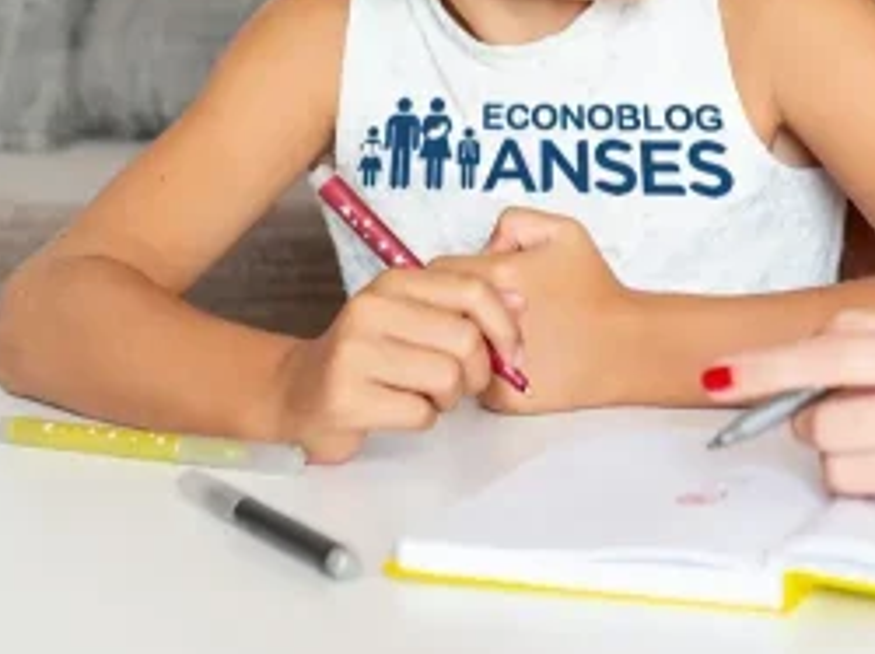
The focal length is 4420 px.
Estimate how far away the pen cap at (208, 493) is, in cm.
150.0
